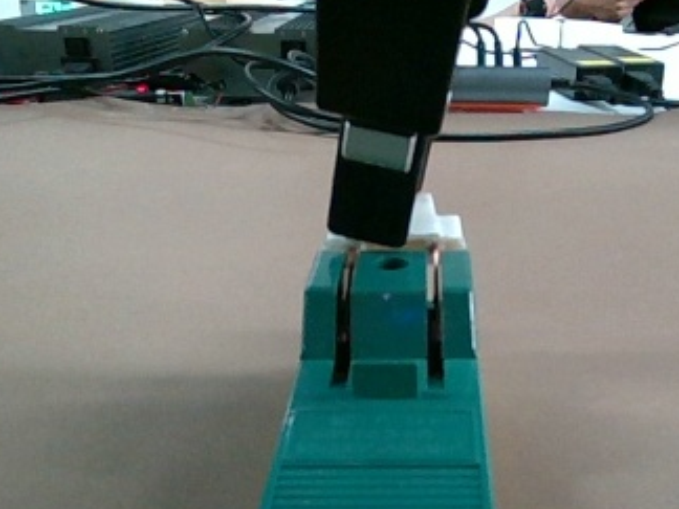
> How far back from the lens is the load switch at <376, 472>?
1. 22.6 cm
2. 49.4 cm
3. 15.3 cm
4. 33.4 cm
3.
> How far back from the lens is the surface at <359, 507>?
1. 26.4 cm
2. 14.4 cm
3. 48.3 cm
2.
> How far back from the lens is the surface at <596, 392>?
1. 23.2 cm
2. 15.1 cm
1.
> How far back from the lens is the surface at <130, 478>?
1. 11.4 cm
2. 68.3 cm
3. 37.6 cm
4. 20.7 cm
4.
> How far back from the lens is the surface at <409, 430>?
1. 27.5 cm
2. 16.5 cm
2.
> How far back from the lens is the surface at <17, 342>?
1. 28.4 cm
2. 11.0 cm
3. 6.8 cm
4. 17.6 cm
1.
